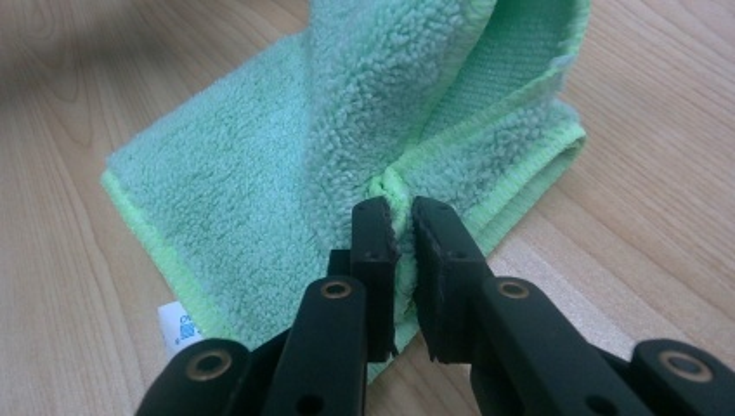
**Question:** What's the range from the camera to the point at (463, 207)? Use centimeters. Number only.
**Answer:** 9.5

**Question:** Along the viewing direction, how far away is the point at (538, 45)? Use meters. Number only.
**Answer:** 0.096

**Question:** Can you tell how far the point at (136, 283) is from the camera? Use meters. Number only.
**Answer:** 0.137

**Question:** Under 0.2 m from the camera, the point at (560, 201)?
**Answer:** Yes.

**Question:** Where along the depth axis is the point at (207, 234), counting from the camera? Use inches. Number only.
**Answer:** 4.8

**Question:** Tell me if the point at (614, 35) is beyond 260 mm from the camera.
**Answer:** No.

